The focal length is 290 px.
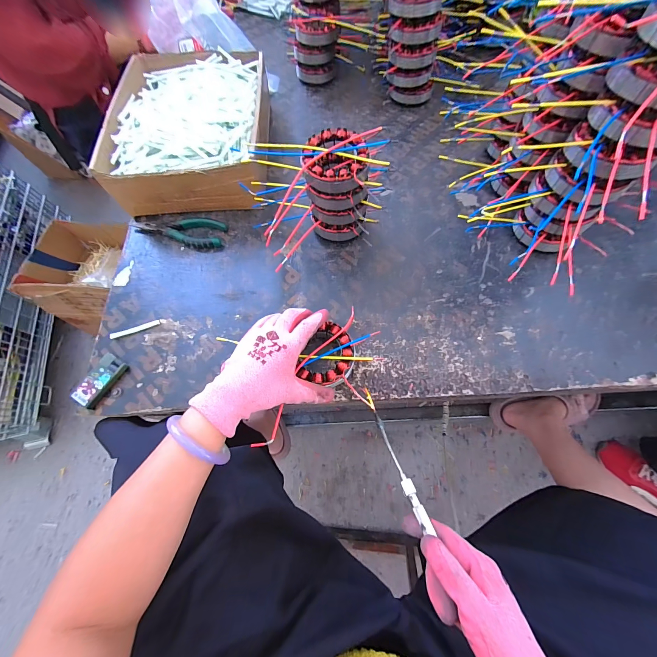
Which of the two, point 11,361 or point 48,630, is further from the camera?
point 11,361

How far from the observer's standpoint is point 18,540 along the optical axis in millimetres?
824

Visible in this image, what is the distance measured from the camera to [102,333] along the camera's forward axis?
41.1 cm

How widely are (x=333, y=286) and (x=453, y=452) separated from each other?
2.196ft

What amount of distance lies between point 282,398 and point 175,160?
39.7cm

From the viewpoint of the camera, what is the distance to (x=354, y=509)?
31.56 inches

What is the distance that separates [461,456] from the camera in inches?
32.67

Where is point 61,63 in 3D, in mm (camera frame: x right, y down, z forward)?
(-554, -549, 608)

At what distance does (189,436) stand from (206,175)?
0.367 metres

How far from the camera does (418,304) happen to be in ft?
1.376

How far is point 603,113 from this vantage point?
0.295m

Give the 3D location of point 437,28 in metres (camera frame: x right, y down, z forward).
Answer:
(0.188, -0.520, 0.508)

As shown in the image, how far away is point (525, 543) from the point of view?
465 millimetres

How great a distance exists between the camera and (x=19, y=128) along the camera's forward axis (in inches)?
28.06

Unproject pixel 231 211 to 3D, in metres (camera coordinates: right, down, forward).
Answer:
(-0.166, -0.201, 0.504)

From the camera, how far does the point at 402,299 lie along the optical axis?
1.392 ft

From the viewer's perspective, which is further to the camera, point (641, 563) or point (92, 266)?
point (92, 266)

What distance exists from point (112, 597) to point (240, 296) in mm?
332

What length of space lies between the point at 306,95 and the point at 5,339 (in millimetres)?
1025

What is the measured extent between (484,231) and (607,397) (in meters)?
0.583

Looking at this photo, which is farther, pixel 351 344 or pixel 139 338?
pixel 139 338

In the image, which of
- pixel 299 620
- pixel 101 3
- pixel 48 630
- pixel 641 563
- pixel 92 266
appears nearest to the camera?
pixel 48 630

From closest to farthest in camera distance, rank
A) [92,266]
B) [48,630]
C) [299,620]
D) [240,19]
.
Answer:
[48,630] < [299,620] < [240,19] < [92,266]
